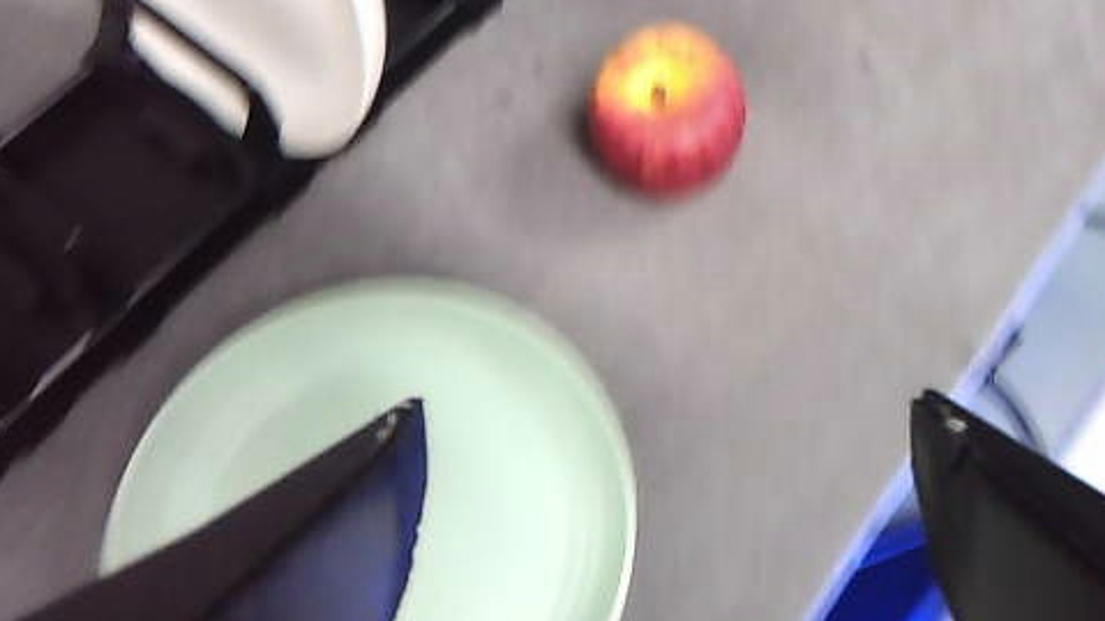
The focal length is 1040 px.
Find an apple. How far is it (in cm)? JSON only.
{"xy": [667, 107], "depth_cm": 44.8}
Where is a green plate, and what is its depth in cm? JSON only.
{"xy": [524, 557], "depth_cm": 42.1}
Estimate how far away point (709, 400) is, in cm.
46.0
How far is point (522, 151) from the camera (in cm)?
50.5
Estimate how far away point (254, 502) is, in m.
0.10
